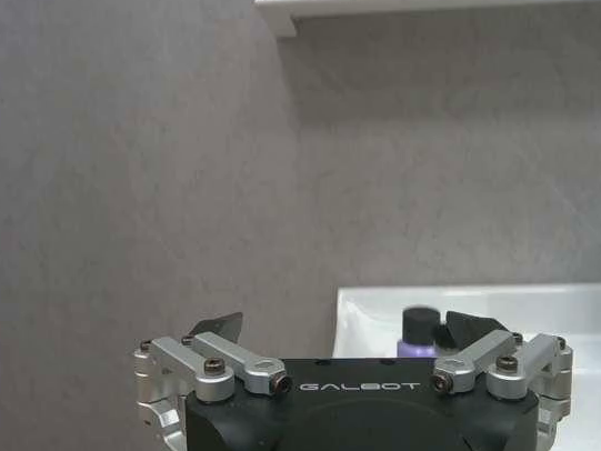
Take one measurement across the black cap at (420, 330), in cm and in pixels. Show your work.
Real size ≈ 3.7 cm
Edge pixels: (420, 345), (422, 305)
Size in pixels = √((422 − 420)² + (345 − 305)²) = 40 px
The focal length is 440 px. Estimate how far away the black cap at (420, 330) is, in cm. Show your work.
Distance from the camera = focal length × real size ÷ size in pixels = 440 × 3.7 ÷ 40 = 40.7 cm
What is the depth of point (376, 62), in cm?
61.5
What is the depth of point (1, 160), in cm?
68.0
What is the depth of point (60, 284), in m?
0.70
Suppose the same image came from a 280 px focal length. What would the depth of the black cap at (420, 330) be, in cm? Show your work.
Distance from the camera = focal length × real size ÷ size in pixels = 280 × 3.7 ÷ 40 = 25.9 cm
